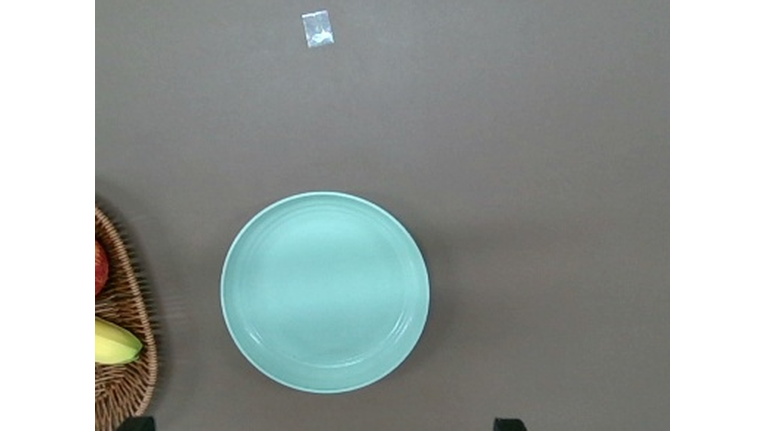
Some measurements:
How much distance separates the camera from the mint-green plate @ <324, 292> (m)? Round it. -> Around 0.56 meters.
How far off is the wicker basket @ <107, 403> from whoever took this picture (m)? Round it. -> The wicker basket @ <107, 403> sits about 0.56 meters away.
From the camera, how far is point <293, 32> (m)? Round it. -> I'd say 0.52 meters.
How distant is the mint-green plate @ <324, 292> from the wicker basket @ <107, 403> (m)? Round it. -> I'd say 0.25 meters.
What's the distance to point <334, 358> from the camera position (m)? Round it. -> Looks like 0.57 meters.
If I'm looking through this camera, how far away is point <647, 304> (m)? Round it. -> Its depth is about 0.58 meters.
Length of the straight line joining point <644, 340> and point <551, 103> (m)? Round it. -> Approximately 0.26 meters.
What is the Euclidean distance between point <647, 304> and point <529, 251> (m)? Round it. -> approx 0.13 meters
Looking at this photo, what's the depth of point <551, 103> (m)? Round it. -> It's about 0.54 meters away.
